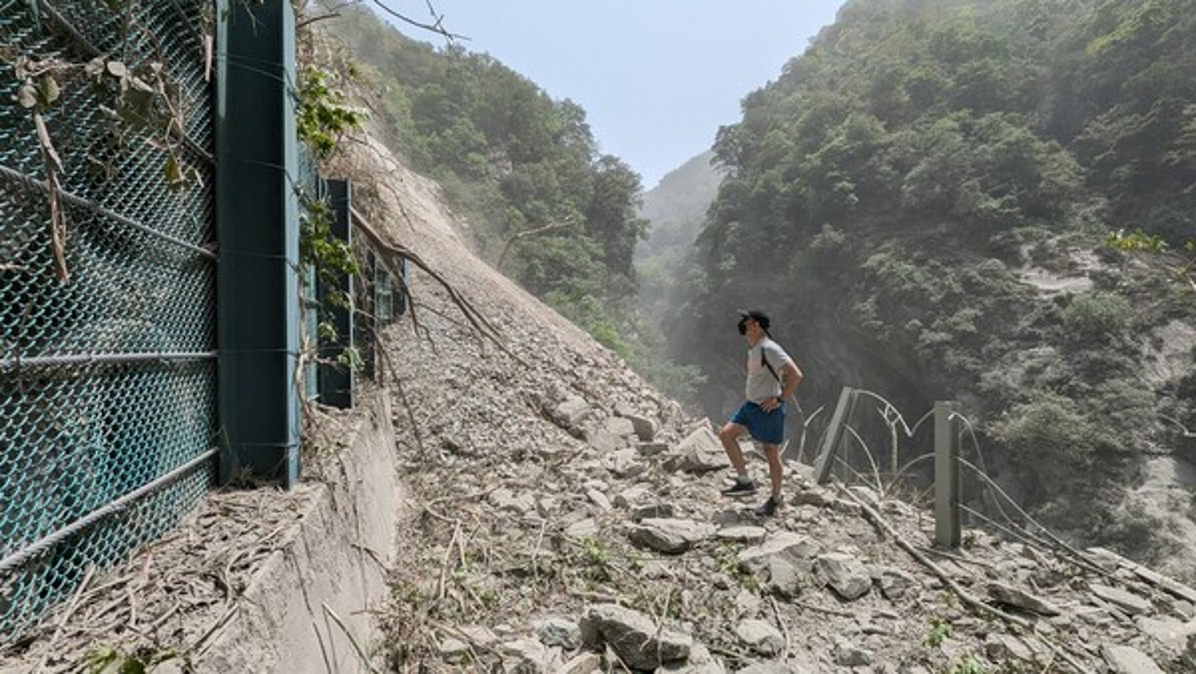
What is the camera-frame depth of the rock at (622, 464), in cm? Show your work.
Edge pixels: (602, 463), (647, 463)
Real size parallel to the image plane: about 38.7 cm
Size in pixels = 647 - 602 = 45 px
Focal length: about 580 px
Distance from the camera = focal length * real size / size in pixels = 580 * 38.7 / 45 = 498.8 cm
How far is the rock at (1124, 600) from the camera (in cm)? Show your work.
Edge pixels: (1090, 584), (1149, 612)
Real size parallel to the image plane: about 37.4 cm
Size in pixels = sqrt((1149 - 1090)^2 + (612 - 584)^2) = 65 px
Distance from the camera = focal length * real size / size in pixels = 580 * 37.4 / 65 = 333.7 cm
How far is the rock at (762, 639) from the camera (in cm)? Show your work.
Edge pixels: (738, 621), (781, 651)
Real size parallel to the image plane: about 23.0 cm
Size in pixels = sqrt((781 - 738)^2 + (651 - 621)^2) = 52 px
Distance from the camera = focal length * real size / size in pixels = 580 * 23.0 / 52 = 256.5 cm
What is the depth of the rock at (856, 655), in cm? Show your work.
Edge pixels: (833, 651), (873, 659)
Real size parallel to the image plane: about 18.3 cm
Size in pixels = sqrt((873 - 833)^2 + (659 - 651)^2) = 41 px
Distance from the camera = focal length * real size / size in pixels = 580 * 18.3 / 41 = 258.9 cm
